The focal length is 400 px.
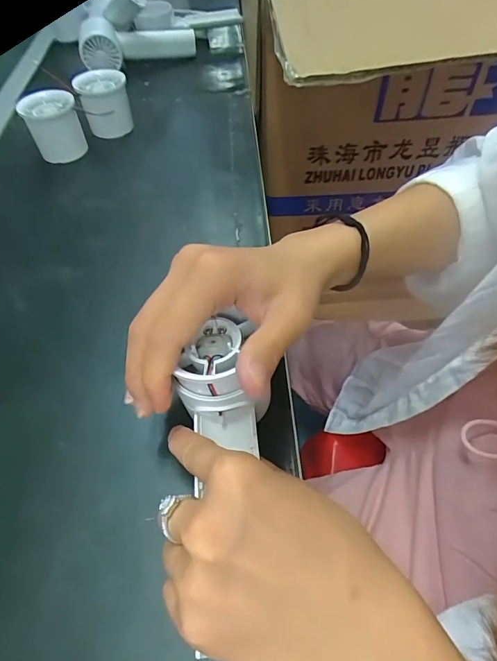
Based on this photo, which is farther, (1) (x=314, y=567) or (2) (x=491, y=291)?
(2) (x=491, y=291)

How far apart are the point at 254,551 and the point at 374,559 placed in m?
0.05

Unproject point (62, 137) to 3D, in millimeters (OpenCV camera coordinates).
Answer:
(-194, -202, 410)

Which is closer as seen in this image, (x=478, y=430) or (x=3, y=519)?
(x=3, y=519)

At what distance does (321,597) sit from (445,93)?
521mm

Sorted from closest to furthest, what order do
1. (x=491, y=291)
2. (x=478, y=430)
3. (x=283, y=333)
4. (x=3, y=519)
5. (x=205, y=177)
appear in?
1. (x=283, y=333)
2. (x=3, y=519)
3. (x=491, y=291)
4. (x=478, y=430)
5. (x=205, y=177)

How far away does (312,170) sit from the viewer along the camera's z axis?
53.3 centimetres

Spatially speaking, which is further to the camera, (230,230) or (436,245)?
(230,230)

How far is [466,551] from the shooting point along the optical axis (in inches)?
12.21

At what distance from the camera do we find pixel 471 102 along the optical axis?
466mm

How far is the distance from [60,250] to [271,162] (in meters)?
0.31

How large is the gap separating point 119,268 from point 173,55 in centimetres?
42.6

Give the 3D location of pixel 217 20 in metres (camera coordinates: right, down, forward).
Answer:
(-0.048, -0.483, 0.610)

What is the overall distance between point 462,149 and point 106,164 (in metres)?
0.35

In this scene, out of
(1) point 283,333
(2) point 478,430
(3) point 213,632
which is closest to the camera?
(3) point 213,632

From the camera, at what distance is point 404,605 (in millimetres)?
148

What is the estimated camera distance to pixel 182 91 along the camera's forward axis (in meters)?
0.54

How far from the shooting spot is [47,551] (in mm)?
218

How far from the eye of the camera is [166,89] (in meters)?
0.54

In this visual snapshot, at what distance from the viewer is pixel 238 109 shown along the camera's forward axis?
1.597 feet

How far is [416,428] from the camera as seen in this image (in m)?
0.38

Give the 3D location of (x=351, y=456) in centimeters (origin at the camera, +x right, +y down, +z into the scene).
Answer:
(12.9, 15.7, 49.7)

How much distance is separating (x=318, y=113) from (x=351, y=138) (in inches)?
2.45
